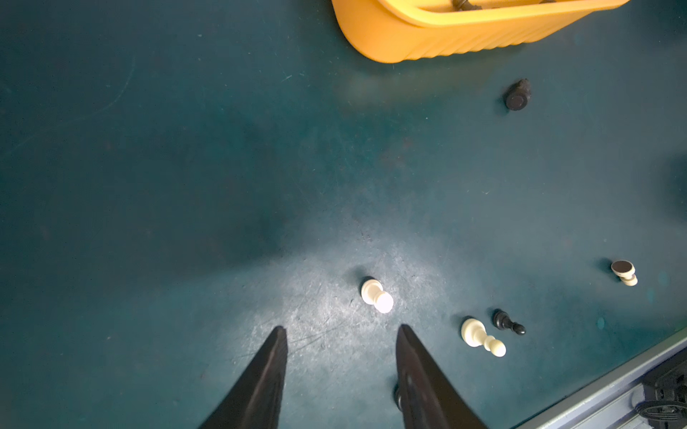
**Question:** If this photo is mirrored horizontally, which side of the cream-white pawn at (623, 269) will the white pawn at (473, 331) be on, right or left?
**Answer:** Right

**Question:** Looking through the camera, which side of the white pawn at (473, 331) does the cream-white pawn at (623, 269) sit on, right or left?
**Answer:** Right

